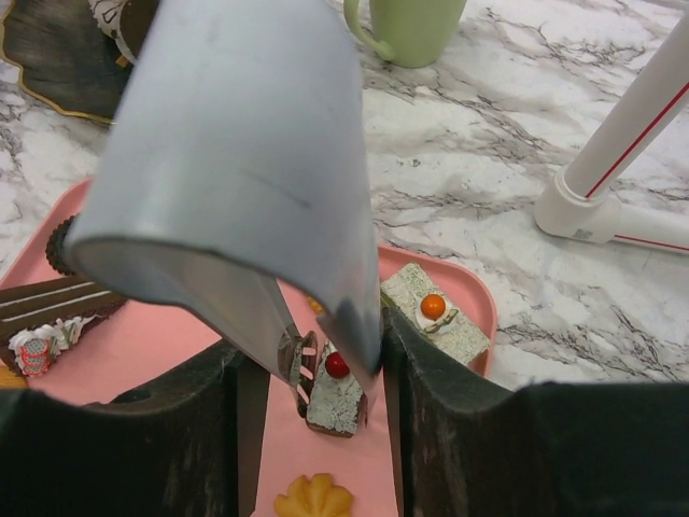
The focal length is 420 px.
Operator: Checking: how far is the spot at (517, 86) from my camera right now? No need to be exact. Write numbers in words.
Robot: thirty-six centimetres
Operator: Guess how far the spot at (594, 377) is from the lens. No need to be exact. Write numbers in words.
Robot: twenty-six centimetres
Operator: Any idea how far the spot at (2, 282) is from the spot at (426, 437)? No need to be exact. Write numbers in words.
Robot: thirty-one centimetres
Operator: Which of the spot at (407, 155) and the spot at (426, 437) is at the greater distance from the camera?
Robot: the spot at (407, 155)
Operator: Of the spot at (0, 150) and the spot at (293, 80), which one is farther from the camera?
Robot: the spot at (0, 150)
